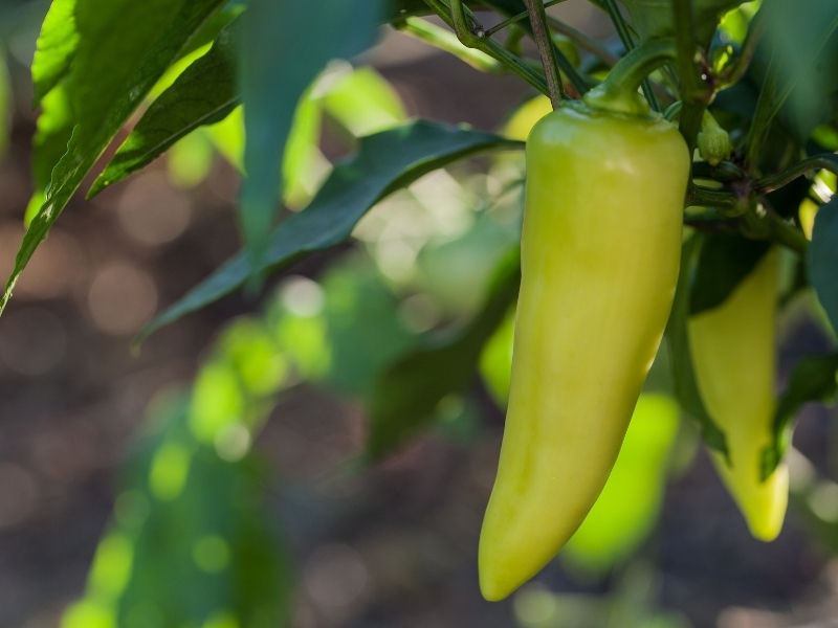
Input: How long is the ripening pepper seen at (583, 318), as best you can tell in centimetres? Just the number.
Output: 12.2
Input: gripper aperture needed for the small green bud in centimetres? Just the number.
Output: 0.8
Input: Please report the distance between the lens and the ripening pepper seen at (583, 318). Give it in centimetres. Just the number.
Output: 32.7
